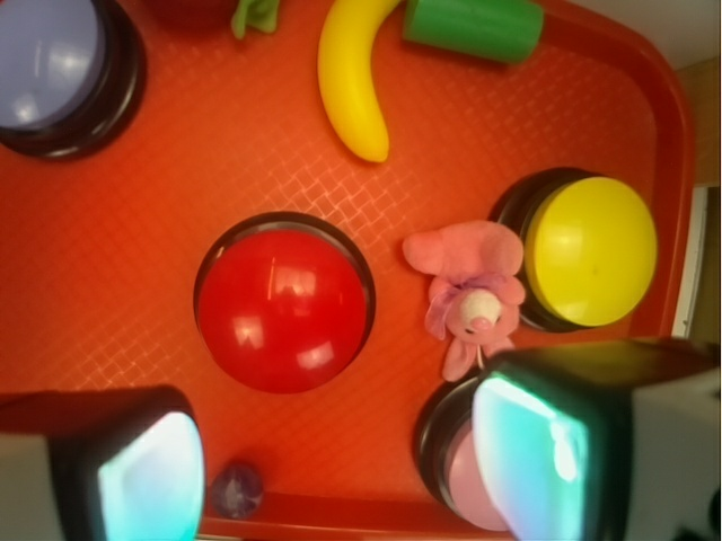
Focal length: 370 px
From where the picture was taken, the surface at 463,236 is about 17 centimeters away.
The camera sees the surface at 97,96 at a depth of 15 centimeters.
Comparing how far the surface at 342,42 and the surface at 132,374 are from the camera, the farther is the surface at 132,374.
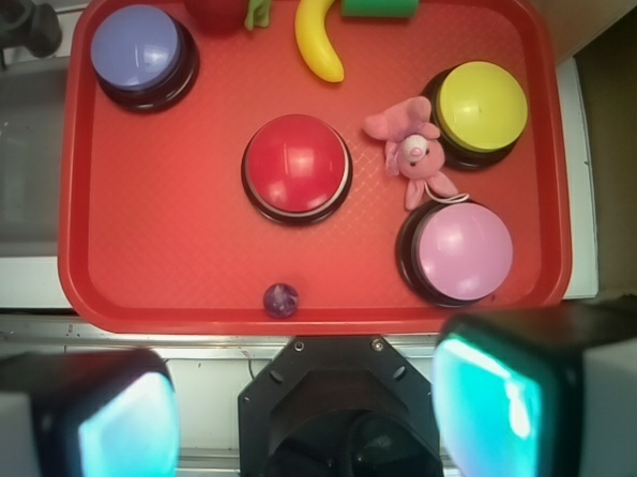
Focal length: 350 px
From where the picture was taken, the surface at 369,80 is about 30 centimeters away.
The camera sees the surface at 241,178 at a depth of 29 centimeters.
